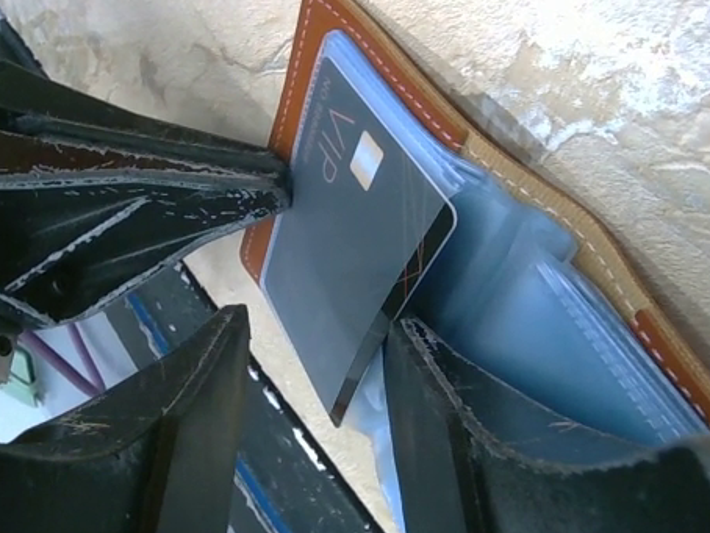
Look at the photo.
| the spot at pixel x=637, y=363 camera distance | 0.100 m |
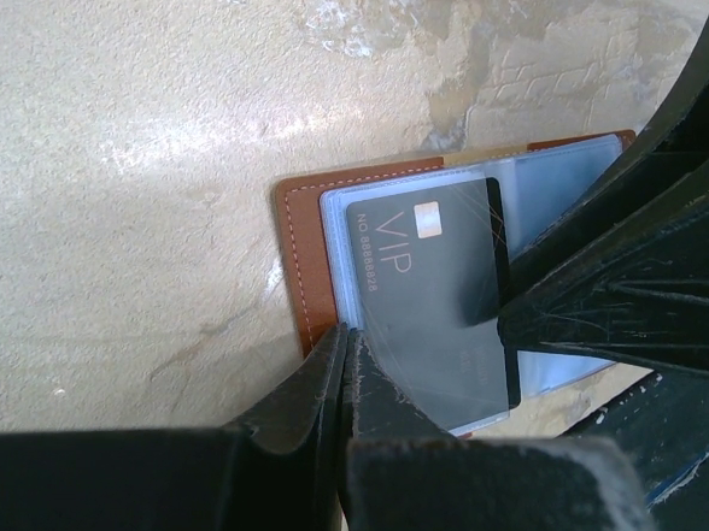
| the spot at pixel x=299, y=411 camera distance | 0.084 m |
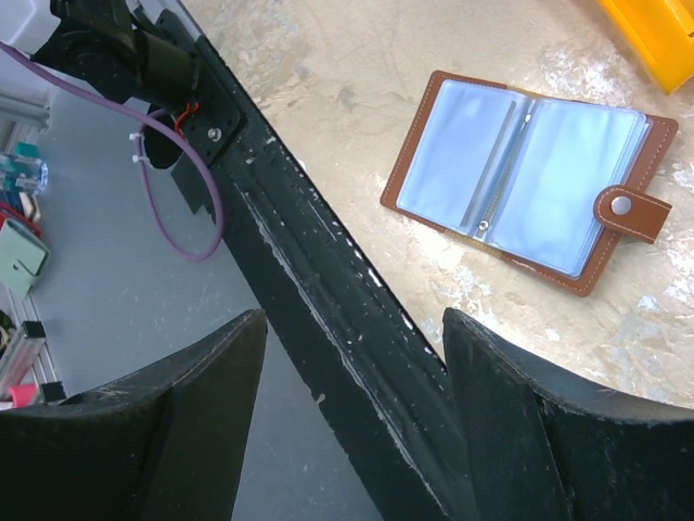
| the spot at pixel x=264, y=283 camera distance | 0.389 m |
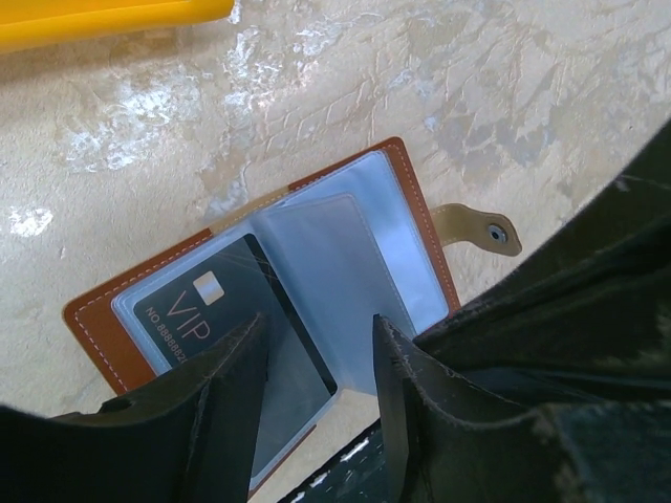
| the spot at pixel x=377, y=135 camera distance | 0.199 m |
